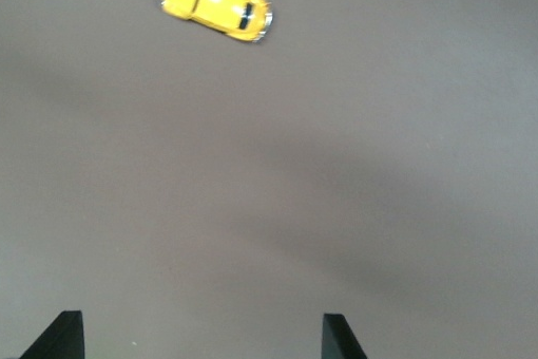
the yellow beetle car left-right relation to gripper:
Right.
the yellow beetle car offset from fingertips along pointing direction:
10 inches.
the yellow beetle car vertical misalignment, end effector frame:
7 inches up.
